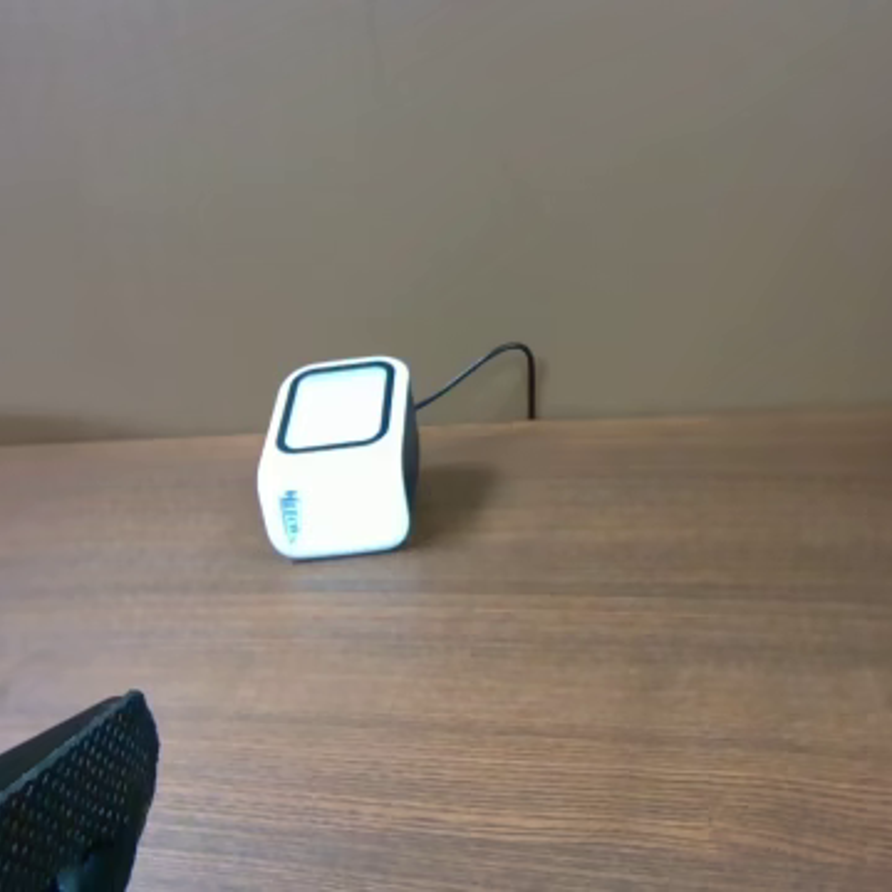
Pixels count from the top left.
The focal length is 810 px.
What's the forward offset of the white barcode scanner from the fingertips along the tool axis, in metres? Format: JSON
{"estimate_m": 0.358}
